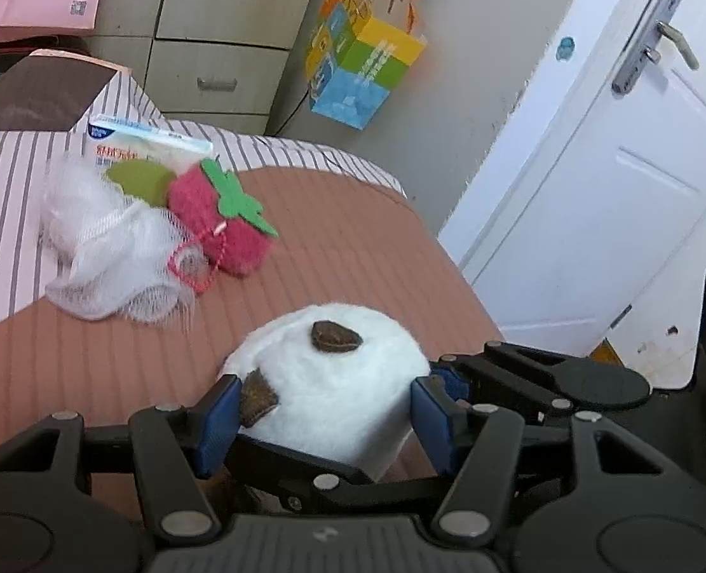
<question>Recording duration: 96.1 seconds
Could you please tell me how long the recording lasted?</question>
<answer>The recording lasted 96.1 seconds.</answer>
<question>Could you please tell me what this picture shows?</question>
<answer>A black gripper is around a round white plush item with brown patches, with a white mesh puff, a strawberry-shaped plush and a soft pack lying on the striped fabric behind it.</answer>
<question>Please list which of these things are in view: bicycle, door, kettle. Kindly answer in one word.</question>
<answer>Door</answer>
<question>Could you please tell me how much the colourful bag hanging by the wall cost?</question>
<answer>I'm sorry, but the photo can't tell me what the bag cost.</answer>
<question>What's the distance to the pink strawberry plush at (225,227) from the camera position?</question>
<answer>23.7 centimeters</answer>
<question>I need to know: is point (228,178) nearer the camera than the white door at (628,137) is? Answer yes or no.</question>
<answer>Yes</answer>
